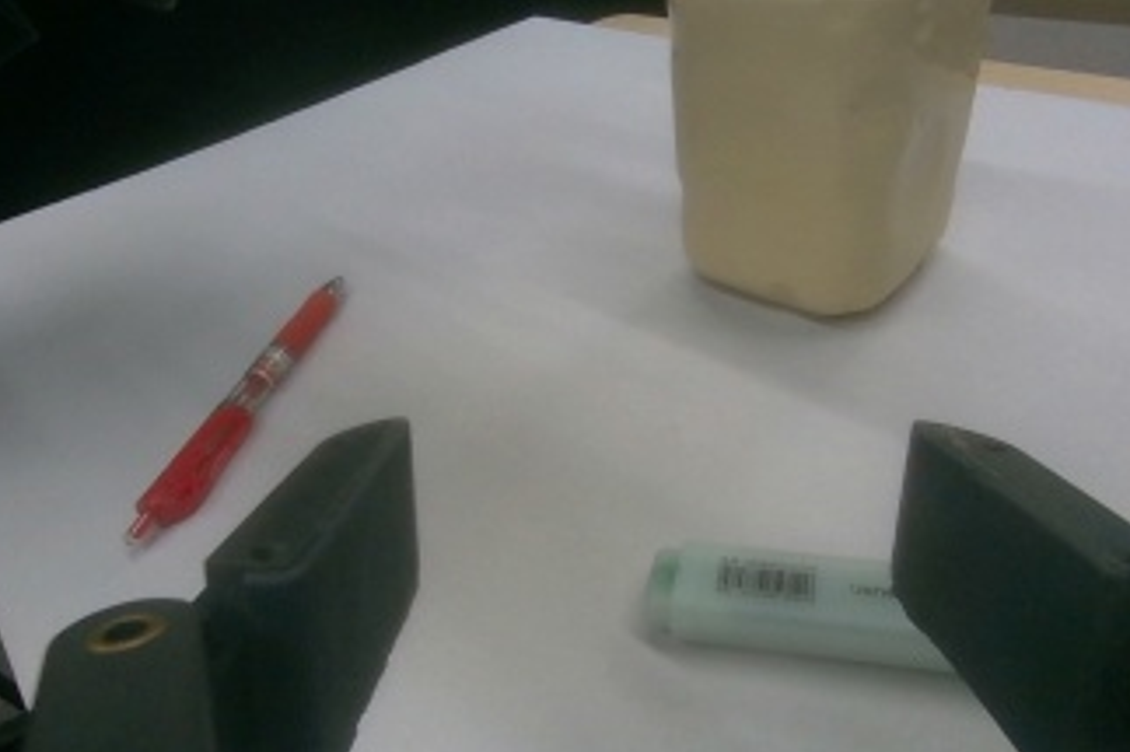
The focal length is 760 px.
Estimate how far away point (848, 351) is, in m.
0.265
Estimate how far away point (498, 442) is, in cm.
25.4
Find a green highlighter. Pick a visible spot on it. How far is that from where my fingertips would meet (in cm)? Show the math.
Where the fingertips would meet: at (646, 460), depth ≈ 11.2 cm
Green highlighter: at (792, 606), depth ≈ 17.5 cm
Ahead = object depth - fingertip depth = 17.5 - 11.2 = 6.3 cm
Right of the fingertips ≈ 3.9 cm
Down from the fingertips ≈ 3.7 cm
Total distance = √(ahead² + right² + down²) = √(6.3² + 3.9² + 3.7²) = 8.3 cm
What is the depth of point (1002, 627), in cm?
7.7
